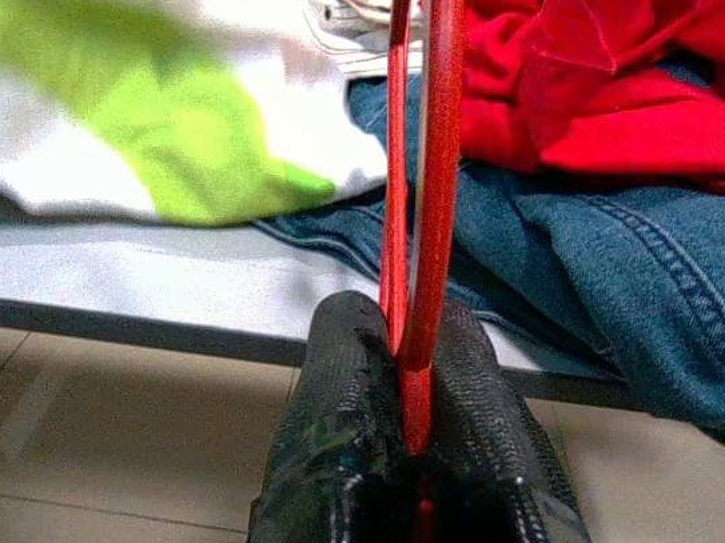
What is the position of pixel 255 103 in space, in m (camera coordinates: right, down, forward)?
(-0.047, -0.074, 0.235)

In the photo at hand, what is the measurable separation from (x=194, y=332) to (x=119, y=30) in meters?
0.134

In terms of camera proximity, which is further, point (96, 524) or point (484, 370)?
point (96, 524)

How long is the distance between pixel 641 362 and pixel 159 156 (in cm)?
20.4

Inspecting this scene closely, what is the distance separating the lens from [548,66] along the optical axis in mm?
184

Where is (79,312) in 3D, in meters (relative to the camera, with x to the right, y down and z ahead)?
(-0.106, 0.016, 0.197)

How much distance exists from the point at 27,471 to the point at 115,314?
884 millimetres

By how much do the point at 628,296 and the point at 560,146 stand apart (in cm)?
5.9

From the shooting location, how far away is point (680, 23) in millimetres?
215

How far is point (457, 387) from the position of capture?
6.4 cm

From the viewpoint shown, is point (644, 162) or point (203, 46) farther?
point (203, 46)

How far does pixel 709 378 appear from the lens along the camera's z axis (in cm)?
16.5

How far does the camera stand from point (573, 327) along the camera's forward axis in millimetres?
191

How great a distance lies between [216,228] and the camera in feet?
0.808

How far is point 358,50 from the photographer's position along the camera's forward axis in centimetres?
34.4

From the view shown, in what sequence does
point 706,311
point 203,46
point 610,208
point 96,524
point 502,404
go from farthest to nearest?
point 96,524 > point 203,46 > point 610,208 > point 706,311 > point 502,404

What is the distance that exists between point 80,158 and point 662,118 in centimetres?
24.0

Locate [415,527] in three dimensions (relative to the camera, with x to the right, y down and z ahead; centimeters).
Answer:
(0.6, 3.0, 6.2)

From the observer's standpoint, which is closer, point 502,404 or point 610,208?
point 502,404

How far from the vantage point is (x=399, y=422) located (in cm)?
6.2

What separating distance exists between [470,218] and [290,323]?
8.3cm

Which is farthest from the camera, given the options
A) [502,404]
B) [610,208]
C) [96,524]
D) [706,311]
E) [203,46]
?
[96,524]

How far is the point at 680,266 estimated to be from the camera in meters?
0.167
